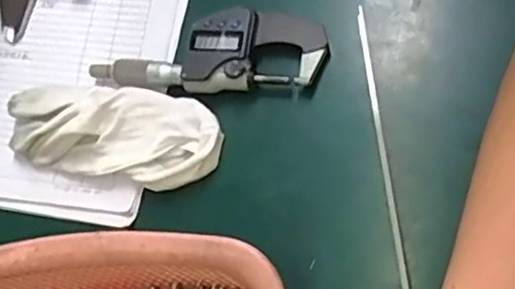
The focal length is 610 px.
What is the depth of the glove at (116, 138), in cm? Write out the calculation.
Edge pixels: (8, 112), (221, 151)
True size ≈ 14.4 cm
Size in pixels = sqrt((221 - 8)^2 + (151 - 112)^2) = 217 px
Depth = focal length * true size / size in pixels = 610 * 14.4 / 217 = 40.5 cm
